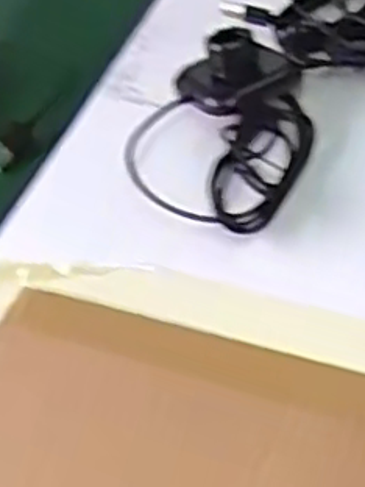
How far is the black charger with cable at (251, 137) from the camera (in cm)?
46.8
